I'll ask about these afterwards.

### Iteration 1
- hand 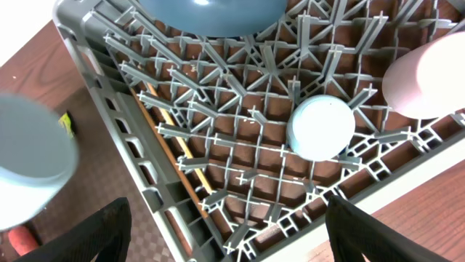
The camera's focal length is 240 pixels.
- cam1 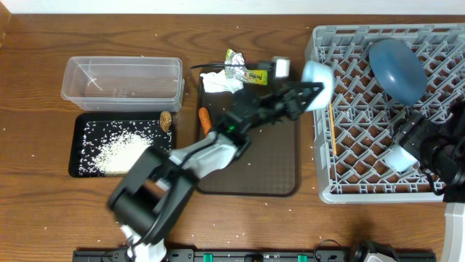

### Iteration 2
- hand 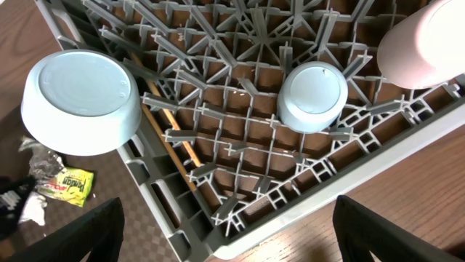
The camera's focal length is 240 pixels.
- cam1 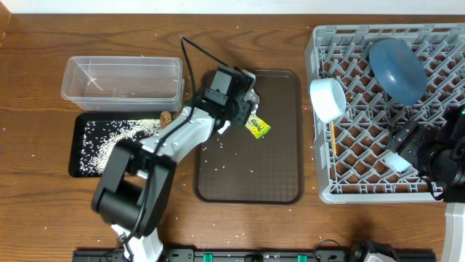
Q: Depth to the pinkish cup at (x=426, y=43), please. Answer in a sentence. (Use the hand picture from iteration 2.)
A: The estimated depth of the pinkish cup at (x=426, y=43) from the camera is 7.0 inches.
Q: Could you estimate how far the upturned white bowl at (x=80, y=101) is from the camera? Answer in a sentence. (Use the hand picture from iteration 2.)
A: The depth of the upturned white bowl at (x=80, y=101) is 8.9 inches.
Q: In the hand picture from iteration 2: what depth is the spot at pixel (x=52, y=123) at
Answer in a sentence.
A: Seen from the camera, the spot at pixel (x=52, y=123) lies at a depth of 8.6 inches.
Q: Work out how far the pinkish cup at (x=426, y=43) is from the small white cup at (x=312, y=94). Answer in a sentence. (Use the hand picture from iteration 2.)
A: The pinkish cup at (x=426, y=43) and the small white cup at (x=312, y=94) are 3.5 inches apart.
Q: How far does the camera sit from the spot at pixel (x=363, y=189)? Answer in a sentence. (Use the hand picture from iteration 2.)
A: The distance from the camera to the spot at pixel (x=363, y=189) is 11.7 inches.
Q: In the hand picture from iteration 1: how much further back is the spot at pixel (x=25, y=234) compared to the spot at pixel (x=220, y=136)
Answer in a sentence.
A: The spot at pixel (x=25, y=234) is farther from the camera than the spot at pixel (x=220, y=136) by 3.4 inches.
